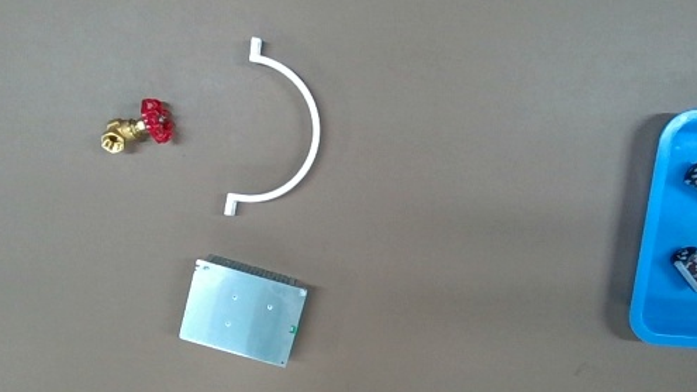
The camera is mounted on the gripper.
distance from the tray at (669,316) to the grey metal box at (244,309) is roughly 49.8 cm
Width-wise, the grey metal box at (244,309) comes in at 12.9 cm.
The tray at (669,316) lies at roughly 63.5 cm from the camera.
